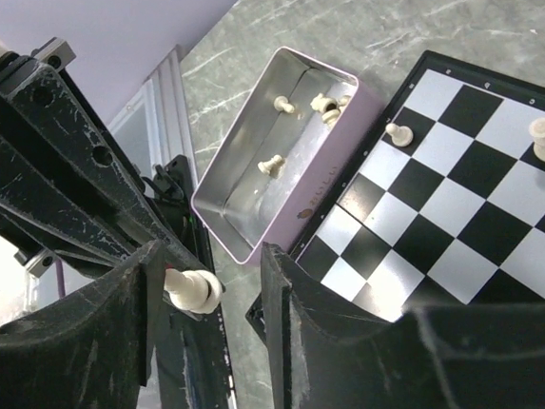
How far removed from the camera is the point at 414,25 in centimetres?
37.0

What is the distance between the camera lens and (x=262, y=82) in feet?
1.38

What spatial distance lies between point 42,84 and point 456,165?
26.8cm

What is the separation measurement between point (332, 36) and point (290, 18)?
0.250ft

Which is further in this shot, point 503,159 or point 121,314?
point 503,159

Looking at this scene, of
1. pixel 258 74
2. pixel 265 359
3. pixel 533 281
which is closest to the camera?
pixel 533 281

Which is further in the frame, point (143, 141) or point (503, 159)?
point (143, 141)

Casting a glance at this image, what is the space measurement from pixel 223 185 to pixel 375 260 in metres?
0.20

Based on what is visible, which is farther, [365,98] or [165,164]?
[165,164]

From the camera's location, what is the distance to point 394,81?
0.37m

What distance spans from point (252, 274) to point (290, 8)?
1.012 ft

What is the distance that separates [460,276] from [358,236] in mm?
81

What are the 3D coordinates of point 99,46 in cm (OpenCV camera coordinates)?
(-26.1, -23.9, 59.2)

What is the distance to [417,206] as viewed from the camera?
31.7 centimetres

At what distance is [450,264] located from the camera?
0.961ft

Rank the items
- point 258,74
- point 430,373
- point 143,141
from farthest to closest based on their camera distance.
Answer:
point 143,141 → point 258,74 → point 430,373

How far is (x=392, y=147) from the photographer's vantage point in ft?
1.12

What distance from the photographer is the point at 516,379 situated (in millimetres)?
33

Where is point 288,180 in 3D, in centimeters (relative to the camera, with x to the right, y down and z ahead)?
(1.5, -2.5, 42.2)

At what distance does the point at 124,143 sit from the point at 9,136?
21.80 inches

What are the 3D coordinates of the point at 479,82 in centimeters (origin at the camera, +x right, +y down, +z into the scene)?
(14.7, -8.7, 30.7)

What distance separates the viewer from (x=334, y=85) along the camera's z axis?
0.41 m

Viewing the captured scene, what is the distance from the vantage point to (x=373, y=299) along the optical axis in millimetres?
322
